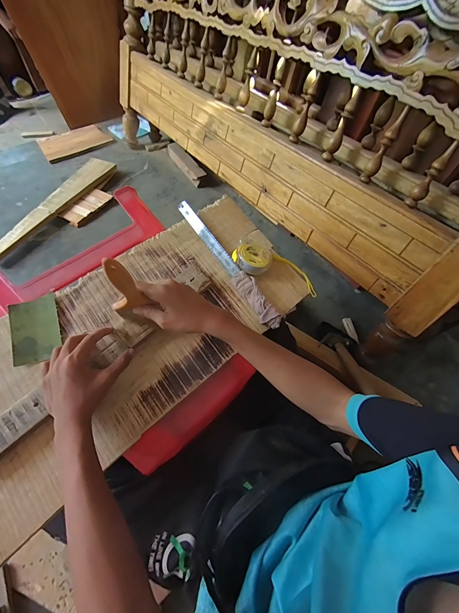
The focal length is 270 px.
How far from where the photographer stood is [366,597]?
20.8 cm

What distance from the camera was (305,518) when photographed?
30.3 centimetres

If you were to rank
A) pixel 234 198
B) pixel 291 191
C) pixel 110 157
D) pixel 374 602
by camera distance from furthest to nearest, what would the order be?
pixel 110 157, pixel 234 198, pixel 291 191, pixel 374 602

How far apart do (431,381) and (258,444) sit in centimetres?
59.4

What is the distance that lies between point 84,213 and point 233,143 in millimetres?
613

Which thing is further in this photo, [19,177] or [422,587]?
[19,177]

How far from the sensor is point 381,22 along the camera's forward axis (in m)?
0.493

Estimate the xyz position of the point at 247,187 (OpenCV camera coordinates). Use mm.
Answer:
(54, -358, 803)

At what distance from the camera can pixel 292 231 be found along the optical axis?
0.731m

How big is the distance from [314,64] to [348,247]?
1.332 ft

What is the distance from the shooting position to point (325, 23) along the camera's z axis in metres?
0.559

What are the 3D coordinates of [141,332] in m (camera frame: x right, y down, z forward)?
(-0.137, 0.040, 0.414)

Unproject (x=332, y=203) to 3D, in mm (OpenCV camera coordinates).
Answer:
(242, -240, 623)

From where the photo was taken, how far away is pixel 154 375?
1.338ft

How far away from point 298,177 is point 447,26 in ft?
1.066

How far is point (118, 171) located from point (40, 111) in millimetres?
1405

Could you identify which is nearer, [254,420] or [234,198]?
[254,420]

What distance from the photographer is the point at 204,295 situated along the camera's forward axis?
473 mm

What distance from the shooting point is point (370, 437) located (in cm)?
29.6

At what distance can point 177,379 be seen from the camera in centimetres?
41.0

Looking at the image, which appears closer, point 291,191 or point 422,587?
point 422,587

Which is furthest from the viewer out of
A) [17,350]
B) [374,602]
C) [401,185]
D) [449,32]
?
[401,185]

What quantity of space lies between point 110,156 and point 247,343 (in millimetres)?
1301
